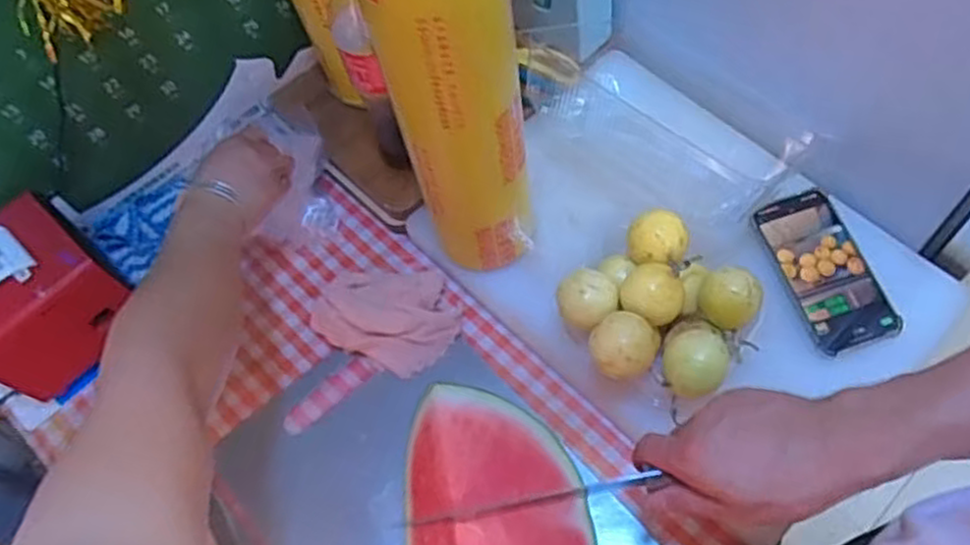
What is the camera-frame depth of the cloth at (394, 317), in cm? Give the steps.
Edge pixels: (309, 323), (461, 323)
Physical size across the line of sight: about 14.1 cm
Apparent size = 461 - 309 = 152 px
Focal length: about 740 px
Distance from the camera = focal length * physical size / apparent size = 740 * 14.1 / 152 = 68.6 cm
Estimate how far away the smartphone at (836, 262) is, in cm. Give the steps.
Edge pixels: (787, 197), (866, 345)
Physical size across the line of sight: about 15.2 cm
Apparent size = sqrt((866 - 787)^2 + (345 - 197)^2) = 168 px
Distance from the camera = focal length * physical size / apparent size = 740 * 15.2 / 168 = 67.0 cm
